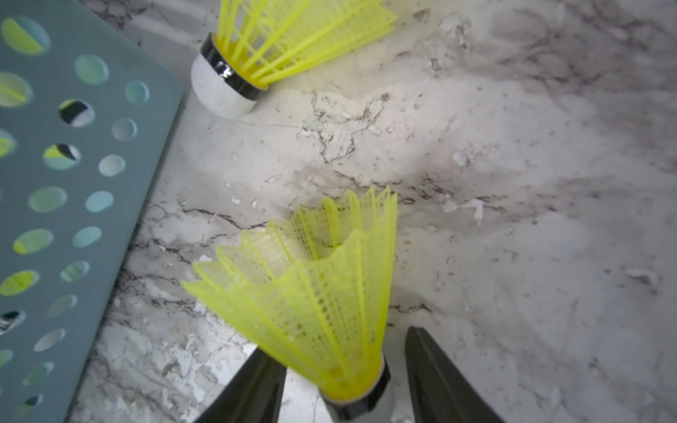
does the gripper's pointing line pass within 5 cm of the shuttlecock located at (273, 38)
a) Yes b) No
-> b
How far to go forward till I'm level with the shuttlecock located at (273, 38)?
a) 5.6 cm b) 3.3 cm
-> b
